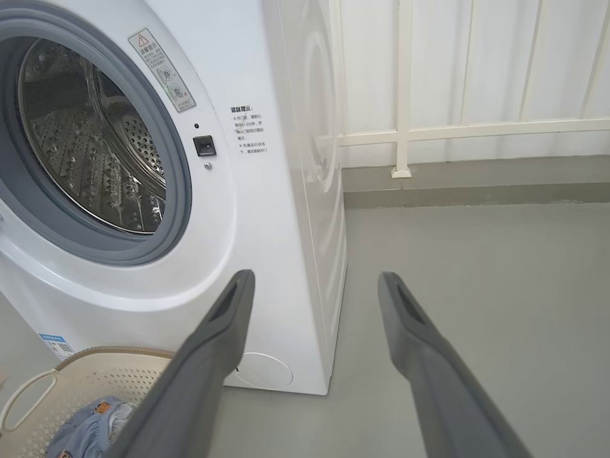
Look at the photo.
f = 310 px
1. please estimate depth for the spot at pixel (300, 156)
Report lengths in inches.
roughly 14.2 in
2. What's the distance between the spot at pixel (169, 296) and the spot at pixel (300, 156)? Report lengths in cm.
roughly 30.9 cm
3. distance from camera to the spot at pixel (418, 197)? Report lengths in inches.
roughly 40.2 in
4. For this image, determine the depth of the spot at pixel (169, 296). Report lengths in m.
roughly 0.488 m
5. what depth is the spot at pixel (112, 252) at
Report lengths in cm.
roughly 46.4 cm
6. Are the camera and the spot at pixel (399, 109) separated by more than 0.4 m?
yes
